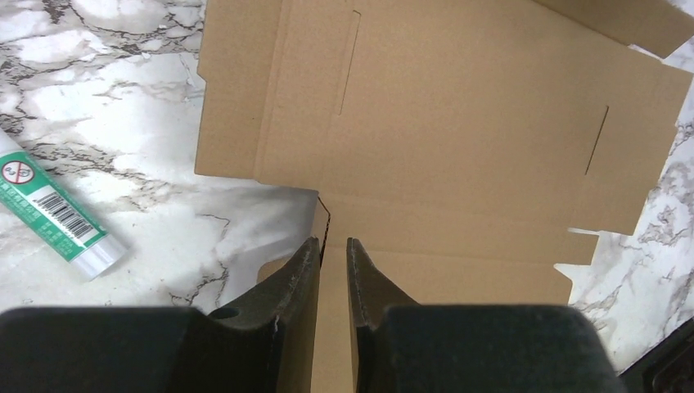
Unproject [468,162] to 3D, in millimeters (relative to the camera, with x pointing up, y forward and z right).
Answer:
(23, 211, 71)

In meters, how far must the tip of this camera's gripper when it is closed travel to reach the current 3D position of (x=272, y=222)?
0.067

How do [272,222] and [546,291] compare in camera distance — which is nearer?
[272,222]

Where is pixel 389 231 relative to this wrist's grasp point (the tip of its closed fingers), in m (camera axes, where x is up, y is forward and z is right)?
(0.001, 0.056, 0.030)

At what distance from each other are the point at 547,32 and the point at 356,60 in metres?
0.122

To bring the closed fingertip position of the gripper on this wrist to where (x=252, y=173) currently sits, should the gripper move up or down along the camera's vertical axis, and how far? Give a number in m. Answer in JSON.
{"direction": "up", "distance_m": 0.032}

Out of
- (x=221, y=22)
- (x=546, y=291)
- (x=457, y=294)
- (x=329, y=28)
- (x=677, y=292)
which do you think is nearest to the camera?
(x=221, y=22)

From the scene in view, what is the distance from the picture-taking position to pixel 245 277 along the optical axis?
0.198 meters

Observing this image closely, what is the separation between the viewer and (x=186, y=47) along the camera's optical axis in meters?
0.186

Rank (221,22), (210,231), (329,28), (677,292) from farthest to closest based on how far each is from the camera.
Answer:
(677,292)
(210,231)
(329,28)
(221,22)

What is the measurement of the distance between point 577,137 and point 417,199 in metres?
0.120

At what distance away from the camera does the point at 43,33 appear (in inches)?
6.36

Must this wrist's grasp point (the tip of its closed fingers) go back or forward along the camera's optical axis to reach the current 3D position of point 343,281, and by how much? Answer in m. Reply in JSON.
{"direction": "forward", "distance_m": 0.055}

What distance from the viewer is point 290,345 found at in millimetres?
69

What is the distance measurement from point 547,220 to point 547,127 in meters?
0.064

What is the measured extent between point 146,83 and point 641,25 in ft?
0.940

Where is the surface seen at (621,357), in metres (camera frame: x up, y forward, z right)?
(-0.152, 0.341, 0.264)

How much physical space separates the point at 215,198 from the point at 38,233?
0.246 ft

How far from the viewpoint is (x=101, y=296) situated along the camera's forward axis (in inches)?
6.72

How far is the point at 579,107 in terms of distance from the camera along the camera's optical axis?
22.5 cm

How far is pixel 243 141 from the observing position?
0.525 feet

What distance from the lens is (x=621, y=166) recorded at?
0.250 meters

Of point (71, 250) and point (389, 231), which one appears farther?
point (389, 231)

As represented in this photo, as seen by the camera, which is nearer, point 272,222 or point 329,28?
point 329,28

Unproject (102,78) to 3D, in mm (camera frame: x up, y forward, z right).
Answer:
(60, 171, -121)

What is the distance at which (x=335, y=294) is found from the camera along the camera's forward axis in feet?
0.664
